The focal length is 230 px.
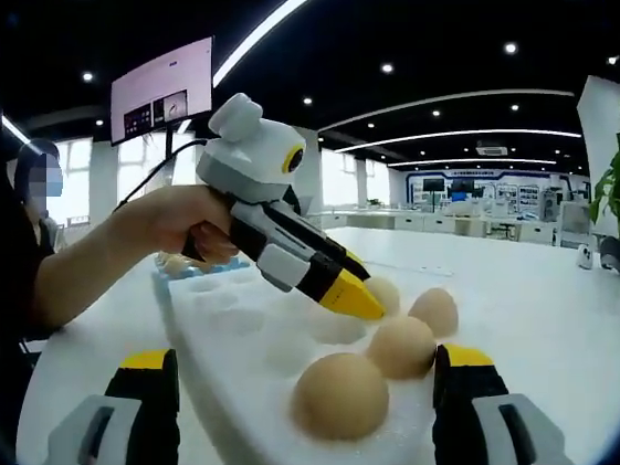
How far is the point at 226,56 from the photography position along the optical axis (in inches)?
74.59

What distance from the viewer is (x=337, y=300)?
0.152 meters

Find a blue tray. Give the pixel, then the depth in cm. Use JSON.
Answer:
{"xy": [186, 272], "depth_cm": 30.6}

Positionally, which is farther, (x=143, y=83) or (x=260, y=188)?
(x=143, y=83)

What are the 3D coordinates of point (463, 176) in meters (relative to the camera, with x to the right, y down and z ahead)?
(4.425, -1.671, 5.544)

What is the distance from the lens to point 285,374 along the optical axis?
109 millimetres

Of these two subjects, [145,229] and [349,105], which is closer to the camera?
[145,229]

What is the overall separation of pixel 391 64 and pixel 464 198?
7.151 feet

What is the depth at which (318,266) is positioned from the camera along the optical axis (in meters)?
0.150

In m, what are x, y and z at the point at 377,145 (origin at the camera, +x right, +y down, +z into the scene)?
(1.732, -2.255, 5.542)

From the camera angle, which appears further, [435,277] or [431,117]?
[431,117]

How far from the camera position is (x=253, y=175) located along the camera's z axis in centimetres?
15.6

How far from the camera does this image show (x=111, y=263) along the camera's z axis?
5.57 inches

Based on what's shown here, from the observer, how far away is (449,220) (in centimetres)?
226.5

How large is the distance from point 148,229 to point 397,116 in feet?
16.552

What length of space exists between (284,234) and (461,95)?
4.278 meters

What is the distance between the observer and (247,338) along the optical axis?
14.9cm

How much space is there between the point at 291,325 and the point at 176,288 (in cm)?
16.2
